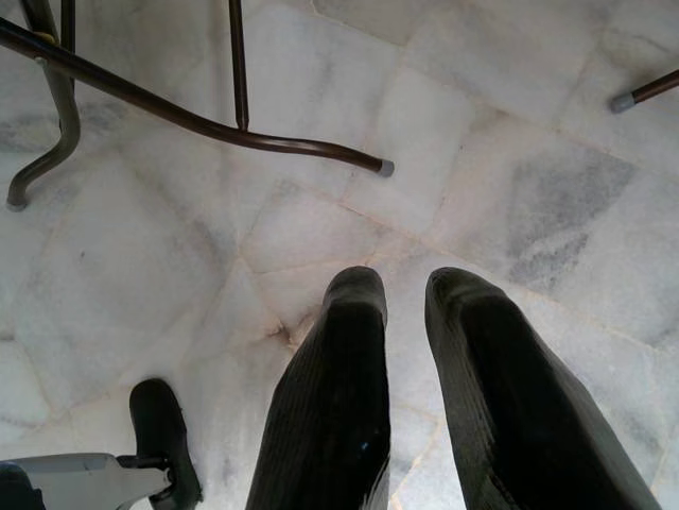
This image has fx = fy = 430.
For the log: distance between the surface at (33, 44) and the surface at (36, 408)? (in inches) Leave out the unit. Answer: 22.4
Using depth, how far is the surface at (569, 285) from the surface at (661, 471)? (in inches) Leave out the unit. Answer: 11.0
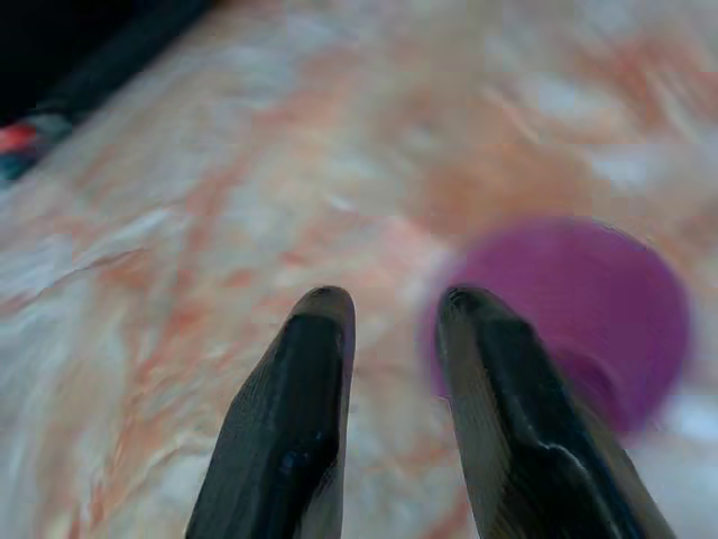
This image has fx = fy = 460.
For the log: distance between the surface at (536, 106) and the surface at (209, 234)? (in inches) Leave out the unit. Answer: 10.6
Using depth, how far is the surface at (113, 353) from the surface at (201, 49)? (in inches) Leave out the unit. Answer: 26.3
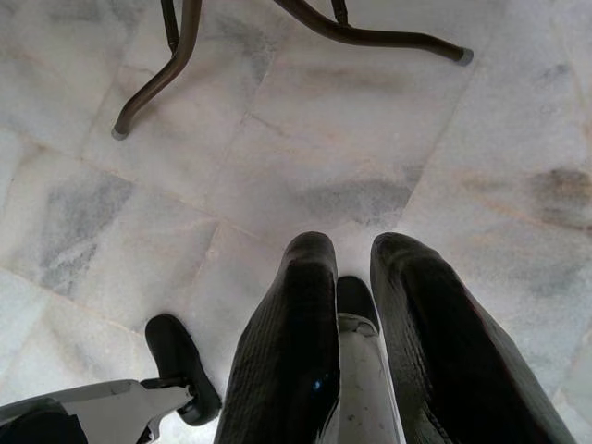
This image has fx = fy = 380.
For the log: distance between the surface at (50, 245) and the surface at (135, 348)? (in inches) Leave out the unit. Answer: 10.5
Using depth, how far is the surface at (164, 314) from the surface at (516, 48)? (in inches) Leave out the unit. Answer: 30.4
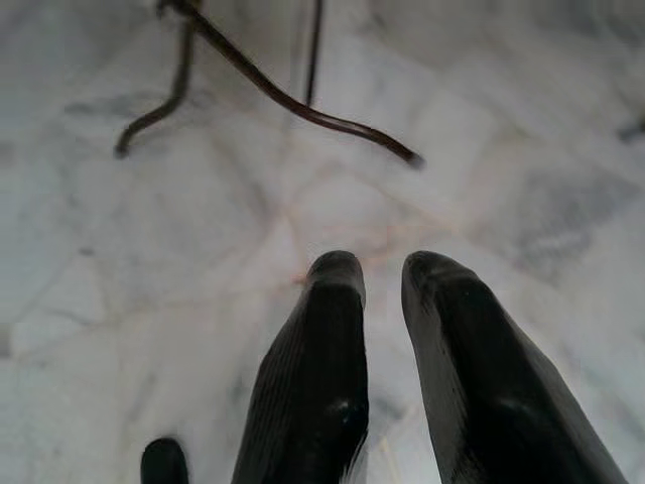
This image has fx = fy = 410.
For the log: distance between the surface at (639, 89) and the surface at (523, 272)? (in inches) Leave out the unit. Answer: 18.5
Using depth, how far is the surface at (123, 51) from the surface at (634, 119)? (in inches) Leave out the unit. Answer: 45.6
